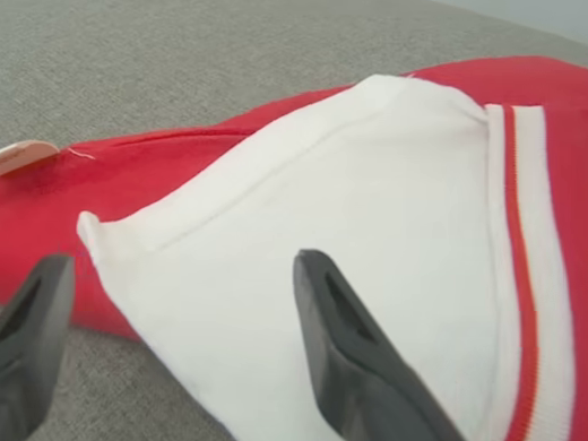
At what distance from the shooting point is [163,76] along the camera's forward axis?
0.864 feet

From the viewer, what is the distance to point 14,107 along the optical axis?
0.829 ft

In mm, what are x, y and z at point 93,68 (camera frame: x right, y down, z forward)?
(-102, -78, 276)

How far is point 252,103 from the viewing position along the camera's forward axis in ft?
0.79

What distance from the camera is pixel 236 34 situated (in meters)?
0.29

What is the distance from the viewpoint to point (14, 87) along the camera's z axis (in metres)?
0.27

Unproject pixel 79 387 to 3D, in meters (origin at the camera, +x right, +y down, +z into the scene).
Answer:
(-0.060, 0.047, 0.146)

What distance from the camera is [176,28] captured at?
30.7 centimetres

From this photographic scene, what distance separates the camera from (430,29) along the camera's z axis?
0.30m

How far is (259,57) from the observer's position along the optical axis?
27.4cm

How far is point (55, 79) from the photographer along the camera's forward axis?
270 mm
